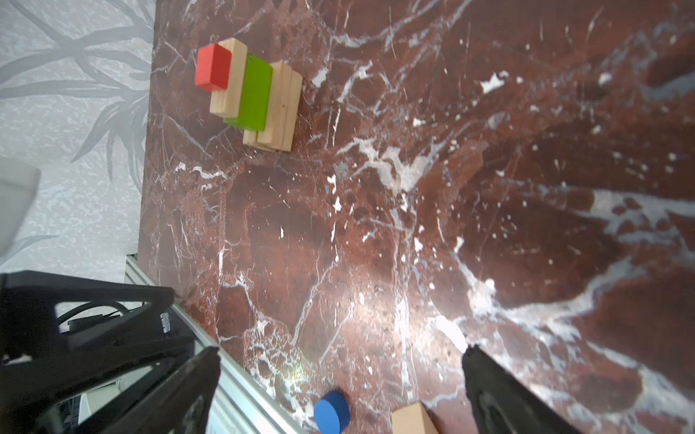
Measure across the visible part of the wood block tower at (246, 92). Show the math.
Actual size ≈ 9.5 cm
Opposite edges: (196, 84), (298, 102)
Size in pixels = √((298 - 196)² + (102 - 84)²) = 104 px
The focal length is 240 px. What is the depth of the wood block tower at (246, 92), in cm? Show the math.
Distance = focal length · actual size / size in pixels = 240 · 9.5 / 104 = 21.9 cm
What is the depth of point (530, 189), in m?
0.145
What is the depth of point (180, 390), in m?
0.072
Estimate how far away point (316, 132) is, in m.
0.250
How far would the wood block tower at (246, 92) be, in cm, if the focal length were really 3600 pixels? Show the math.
Distance = focal length · actual size / size in pixels = 3600 · 9.5 / 104 = 328.8 cm
